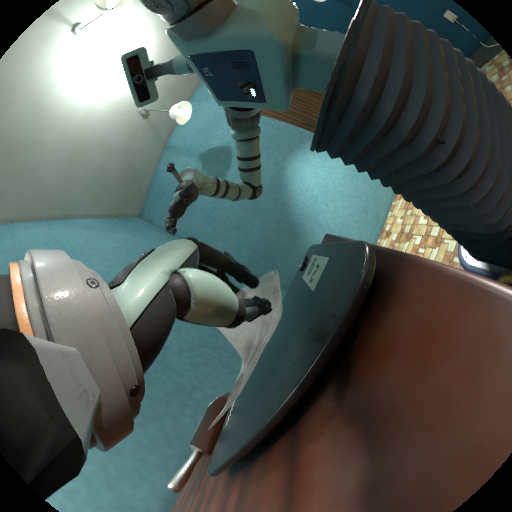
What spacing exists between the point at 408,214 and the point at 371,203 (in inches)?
16.46

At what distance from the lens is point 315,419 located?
0.212ft

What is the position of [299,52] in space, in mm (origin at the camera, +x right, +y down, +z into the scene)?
(80, -376, 211)

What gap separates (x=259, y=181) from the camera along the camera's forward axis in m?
0.703

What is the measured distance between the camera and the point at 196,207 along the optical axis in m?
1.806

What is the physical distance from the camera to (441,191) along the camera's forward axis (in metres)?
0.225

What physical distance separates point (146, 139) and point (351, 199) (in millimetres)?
2030

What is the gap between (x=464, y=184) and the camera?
6.46 inches

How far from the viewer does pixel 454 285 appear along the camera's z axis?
0.034 meters

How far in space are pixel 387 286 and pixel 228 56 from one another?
416 millimetres

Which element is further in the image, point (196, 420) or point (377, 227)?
point (377, 227)

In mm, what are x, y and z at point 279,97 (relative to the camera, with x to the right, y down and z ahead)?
(54, -363, 340)

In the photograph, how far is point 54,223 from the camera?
2.796ft

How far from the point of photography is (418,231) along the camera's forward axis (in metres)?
0.981

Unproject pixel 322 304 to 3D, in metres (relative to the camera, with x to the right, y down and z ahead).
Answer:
(0.034, 0.025, 0.093)

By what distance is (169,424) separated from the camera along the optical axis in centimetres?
33.2

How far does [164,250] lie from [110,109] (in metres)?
1.758

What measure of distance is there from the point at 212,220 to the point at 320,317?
1.807 meters

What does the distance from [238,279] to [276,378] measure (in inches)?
3.40

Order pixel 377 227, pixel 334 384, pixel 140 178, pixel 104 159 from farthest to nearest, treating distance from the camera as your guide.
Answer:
pixel 140 178 > pixel 377 227 > pixel 104 159 > pixel 334 384

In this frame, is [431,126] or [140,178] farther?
[140,178]

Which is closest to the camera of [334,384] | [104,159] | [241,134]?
[334,384]

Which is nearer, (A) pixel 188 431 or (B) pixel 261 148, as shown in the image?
(A) pixel 188 431
